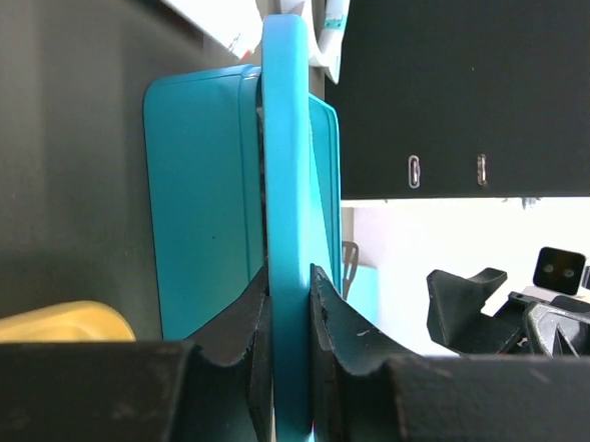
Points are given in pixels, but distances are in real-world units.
How much is the distance from the spot at (234, 232) to the spot at (390, 248)?
approx. 64.9 centimeters
The spot at (67, 48) and the spot at (302, 326): distance?
approx. 14.0 centimeters
The spot at (200, 235) vs the spot at (555, 239): is the first one nearer the camera? True or false?
true
Distance between the spot at (555, 239) and the spot at (70, 199) please
approx. 78.2 centimeters
